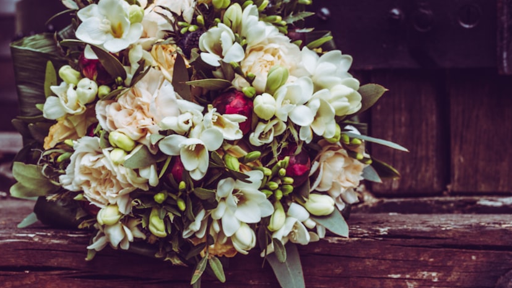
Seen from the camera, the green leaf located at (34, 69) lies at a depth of 0.670 metres.
